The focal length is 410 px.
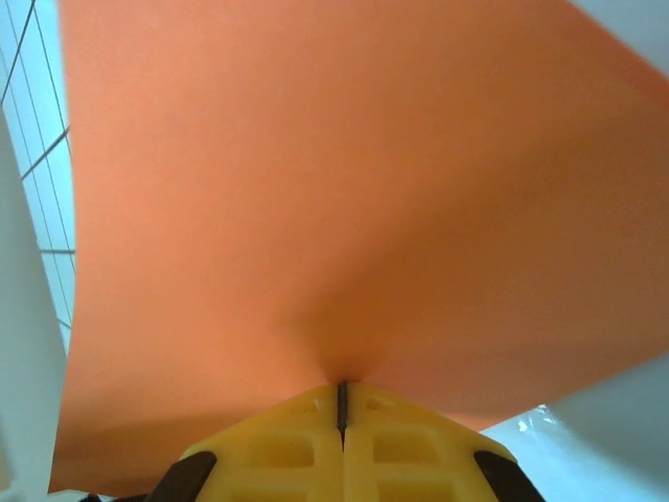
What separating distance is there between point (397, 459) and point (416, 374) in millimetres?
26

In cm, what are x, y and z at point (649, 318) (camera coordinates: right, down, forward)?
(5.8, 1.2, 7.6)

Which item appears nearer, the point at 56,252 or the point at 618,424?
the point at 618,424

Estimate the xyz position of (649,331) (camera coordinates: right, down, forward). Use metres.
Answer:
(0.059, 0.014, 0.076)

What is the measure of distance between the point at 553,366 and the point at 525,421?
18mm

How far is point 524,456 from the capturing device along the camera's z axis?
0.095 m

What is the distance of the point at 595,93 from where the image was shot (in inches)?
2.74

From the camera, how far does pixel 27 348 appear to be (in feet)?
1.946

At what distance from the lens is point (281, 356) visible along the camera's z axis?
112 mm

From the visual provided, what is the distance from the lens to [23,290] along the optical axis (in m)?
0.585

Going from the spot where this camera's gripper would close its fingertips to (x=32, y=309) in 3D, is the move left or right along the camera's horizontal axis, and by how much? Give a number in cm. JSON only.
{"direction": "left", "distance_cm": 43.9}

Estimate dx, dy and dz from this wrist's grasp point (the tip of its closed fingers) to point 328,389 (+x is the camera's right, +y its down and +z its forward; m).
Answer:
(-0.003, -0.007, -0.008)

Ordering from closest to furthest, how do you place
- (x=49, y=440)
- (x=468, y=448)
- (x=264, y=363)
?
1. (x=468, y=448)
2. (x=264, y=363)
3. (x=49, y=440)

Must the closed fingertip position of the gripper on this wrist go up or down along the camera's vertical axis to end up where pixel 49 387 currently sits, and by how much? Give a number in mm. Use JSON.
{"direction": "down", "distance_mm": 163}

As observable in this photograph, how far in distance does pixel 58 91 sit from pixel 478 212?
37.1cm

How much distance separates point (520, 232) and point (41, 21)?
394 mm

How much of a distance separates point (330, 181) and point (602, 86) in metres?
0.053

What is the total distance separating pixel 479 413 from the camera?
95 mm

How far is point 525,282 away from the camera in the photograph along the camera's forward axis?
0.272ft

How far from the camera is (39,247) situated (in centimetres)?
57.5

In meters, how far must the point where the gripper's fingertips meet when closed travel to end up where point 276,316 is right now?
0.030

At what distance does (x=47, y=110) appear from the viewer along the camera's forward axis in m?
0.367

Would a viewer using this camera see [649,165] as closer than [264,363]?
Yes

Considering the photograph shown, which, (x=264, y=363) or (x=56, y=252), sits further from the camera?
(x=56, y=252)

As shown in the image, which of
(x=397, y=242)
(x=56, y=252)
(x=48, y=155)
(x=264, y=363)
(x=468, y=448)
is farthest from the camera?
(x=56, y=252)

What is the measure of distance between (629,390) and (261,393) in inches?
3.52

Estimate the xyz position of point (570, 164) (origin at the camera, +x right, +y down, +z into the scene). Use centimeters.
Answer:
(4.3, -1.6, 7.4)
